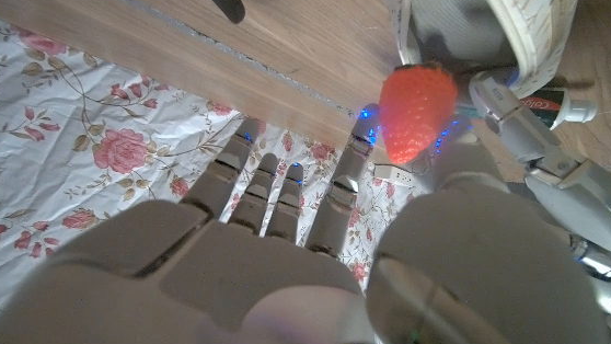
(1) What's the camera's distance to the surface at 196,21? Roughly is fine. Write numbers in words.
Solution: two hundred fifty-eight millimetres
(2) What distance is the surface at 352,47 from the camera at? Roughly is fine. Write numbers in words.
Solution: two hundred forty-five millimetres
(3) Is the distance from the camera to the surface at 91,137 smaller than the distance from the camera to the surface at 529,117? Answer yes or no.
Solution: no
